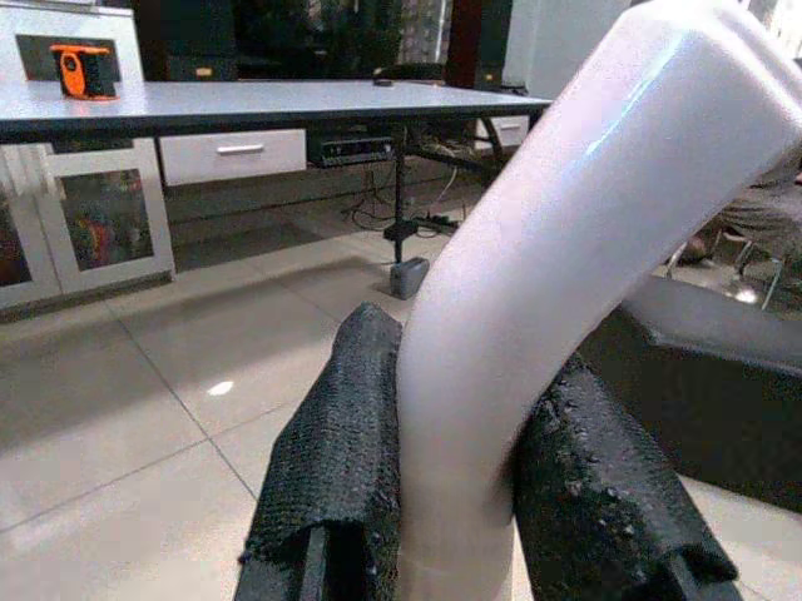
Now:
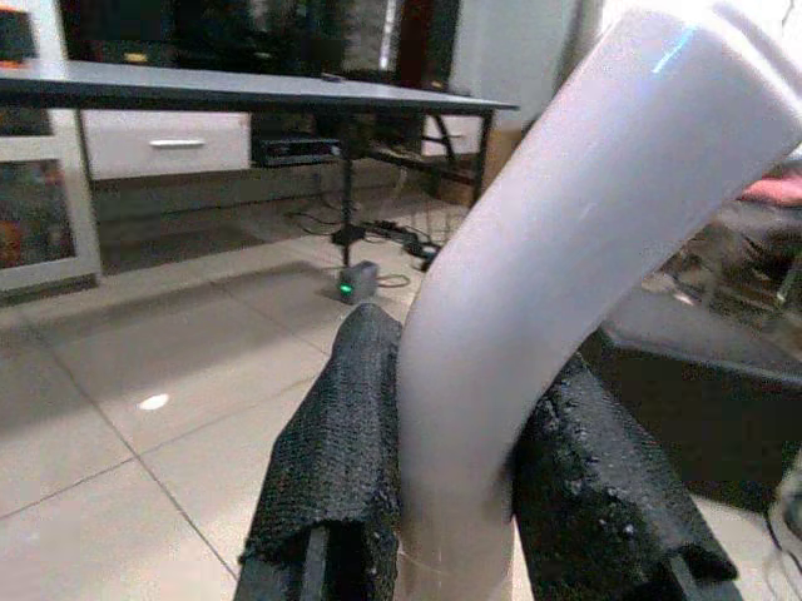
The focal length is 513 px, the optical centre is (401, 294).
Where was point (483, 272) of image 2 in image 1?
moved
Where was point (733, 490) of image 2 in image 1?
[783, 492]
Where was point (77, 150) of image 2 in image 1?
[153, 160]
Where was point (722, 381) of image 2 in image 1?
[769, 382]
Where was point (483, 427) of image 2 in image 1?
moved
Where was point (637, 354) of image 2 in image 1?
[679, 354]
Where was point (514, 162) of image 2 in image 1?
on the gripper
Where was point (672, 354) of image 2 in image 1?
[715, 355]
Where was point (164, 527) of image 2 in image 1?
[232, 502]
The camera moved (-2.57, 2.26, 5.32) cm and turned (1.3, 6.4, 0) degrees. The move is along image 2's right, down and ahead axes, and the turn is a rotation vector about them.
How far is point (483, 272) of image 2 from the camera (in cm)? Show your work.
Match in image 1: it moved, so can't triangulate
Depth by eye ≈ 6.4 cm
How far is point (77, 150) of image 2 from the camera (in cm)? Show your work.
Match in image 1: (153, 160)
Lens distortion: small
With the camera's turn undone = (153, 160) rotated by (-1.3, -6.4, 0) degrees = (80, 164)
Disparity in y = 164 − 150 = 14 px
Pixels from centre = 164 − 294 = -130 px
Depth = (focal length × move down − pixels from centre × move ahead) / disparity = (513 × 2.26 − (-130) × 5.32) / 14 = (1159.38 − (-691.6)) / 14 = 1850.98 / 14 = 132.2 cm
